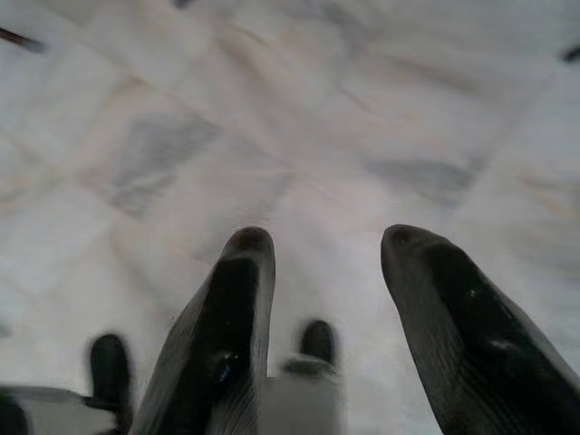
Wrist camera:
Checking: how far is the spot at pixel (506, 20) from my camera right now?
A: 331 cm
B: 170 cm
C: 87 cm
C
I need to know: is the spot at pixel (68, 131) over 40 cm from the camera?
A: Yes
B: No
A
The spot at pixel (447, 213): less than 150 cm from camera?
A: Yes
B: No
A
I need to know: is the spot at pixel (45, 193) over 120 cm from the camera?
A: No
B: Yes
A
